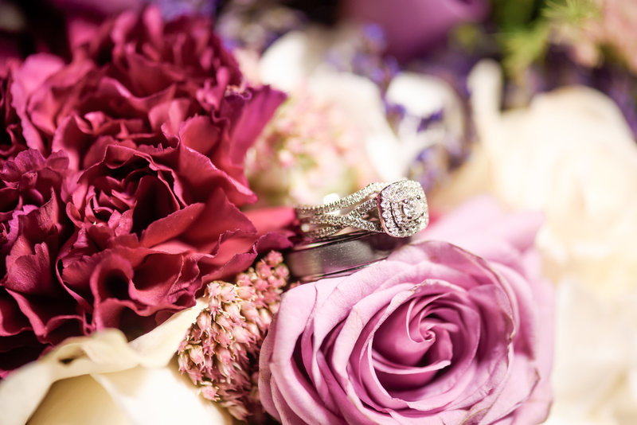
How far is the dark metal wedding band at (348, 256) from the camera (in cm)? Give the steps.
Endpoints: (287, 265), (410, 240)
True span ≈ 2.5 cm
Span in the image = √((410 − 287)² + (265 − 240)²) = 126 px
Focal length ≈ 720 px
Depth = focal length × true span ÷ span in the image = 720 × 2.5 ÷ 126 = 14.3 cm
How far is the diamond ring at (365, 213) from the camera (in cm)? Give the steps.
Endpoints: (298, 220), (428, 204)
True span ≈ 2.5 cm
Span in the image = √((428 − 298)² + (220 − 204)²) = 131 px
Depth = focal length × true span ÷ span in the image = 720 × 2.5 ÷ 131 = 13.7 cm
